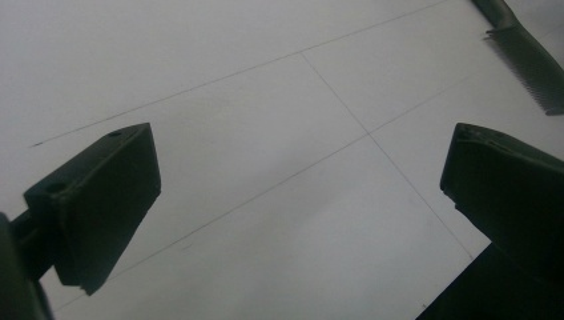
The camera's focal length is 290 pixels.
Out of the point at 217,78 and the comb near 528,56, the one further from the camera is the comb near 528,56.
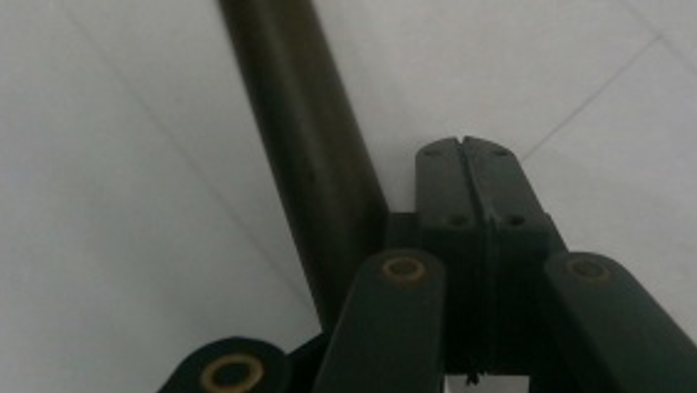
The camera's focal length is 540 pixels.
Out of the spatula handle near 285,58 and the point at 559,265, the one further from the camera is the spatula handle near 285,58.
